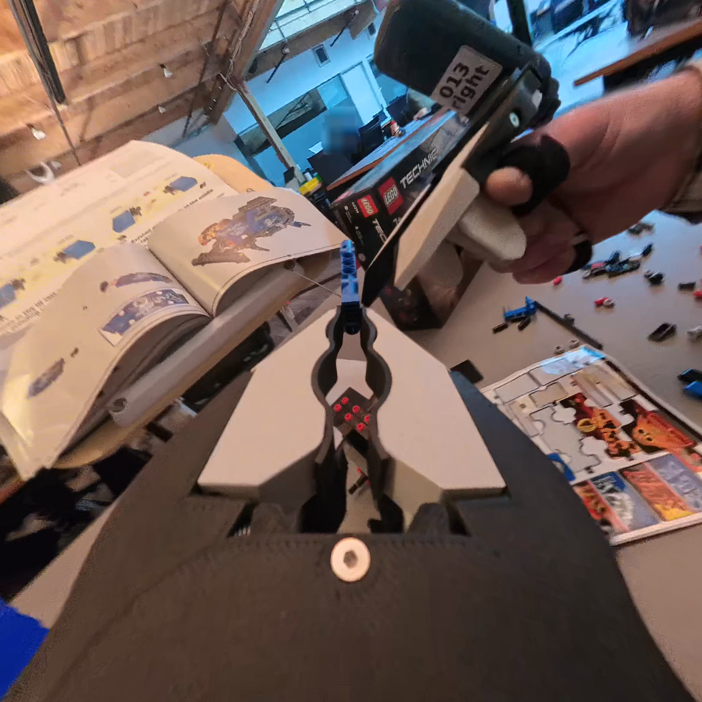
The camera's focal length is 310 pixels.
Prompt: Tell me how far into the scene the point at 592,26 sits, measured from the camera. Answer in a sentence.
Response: In camera coordinates, the point at 592,26 has a depth of 3889 mm.

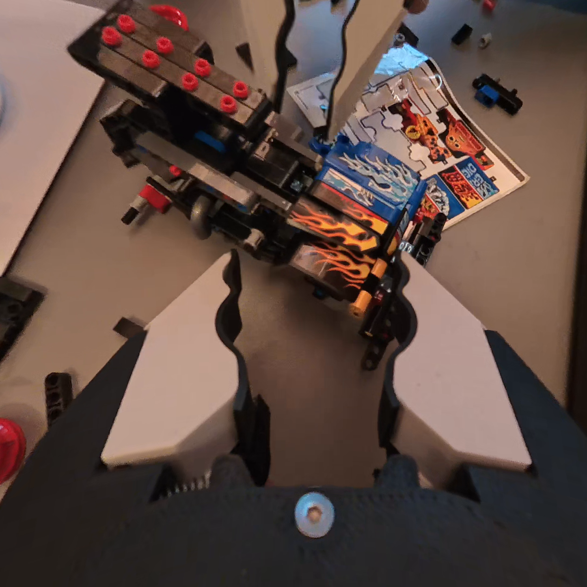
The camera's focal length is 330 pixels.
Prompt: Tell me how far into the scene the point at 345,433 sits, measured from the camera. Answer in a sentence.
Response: In camera coordinates, the point at 345,433 has a depth of 168 mm.

